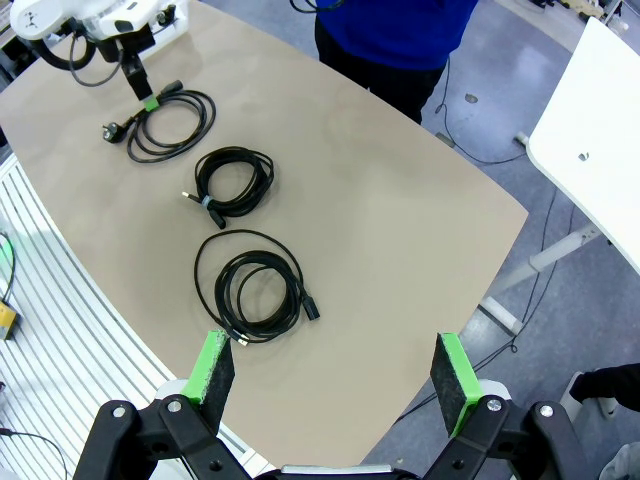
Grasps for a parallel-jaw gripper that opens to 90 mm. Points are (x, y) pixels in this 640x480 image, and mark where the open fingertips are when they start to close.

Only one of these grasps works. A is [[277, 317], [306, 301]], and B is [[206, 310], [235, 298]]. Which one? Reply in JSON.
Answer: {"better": "B", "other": "too_narrow"}

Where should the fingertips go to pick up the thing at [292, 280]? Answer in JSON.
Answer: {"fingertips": [[276, 288], [304, 275]]}

